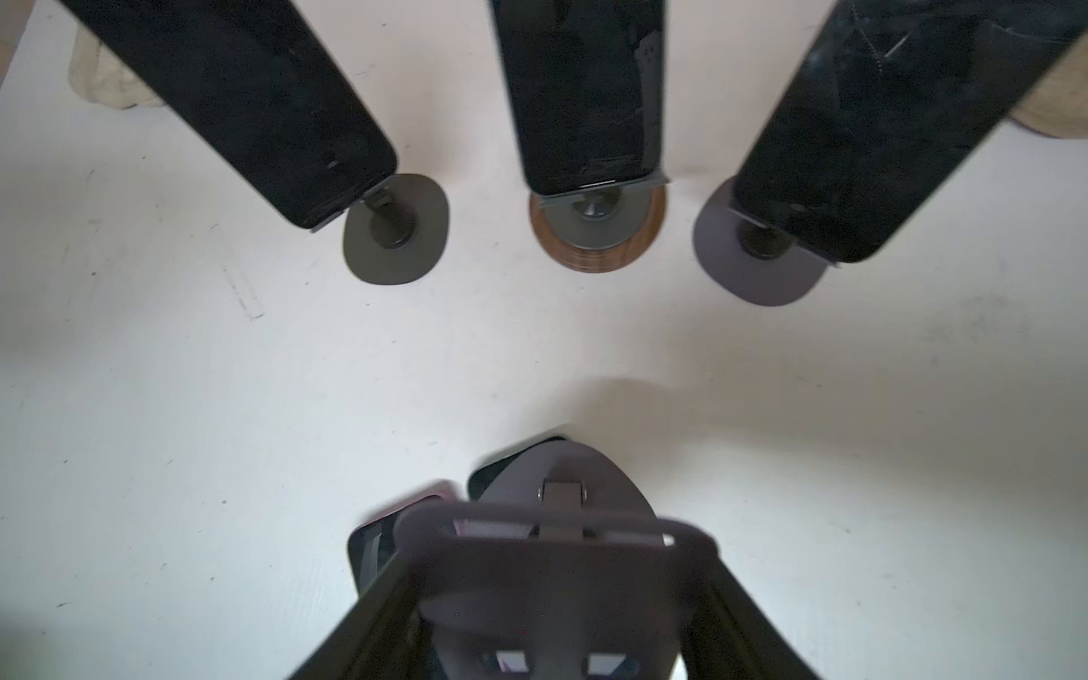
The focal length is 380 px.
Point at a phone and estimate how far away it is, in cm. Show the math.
Location: (583, 50)
Endpoints: (509, 97), (661, 97)
Apparent size = 661 - 509 = 152 px
Real size ≈ 6.9 cm
Distance = focal length × real size / apparent size = 380 × 6.9 / 152 = 17.2 cm
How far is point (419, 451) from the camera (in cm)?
25.0
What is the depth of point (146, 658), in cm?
24.5
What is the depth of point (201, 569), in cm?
25.3
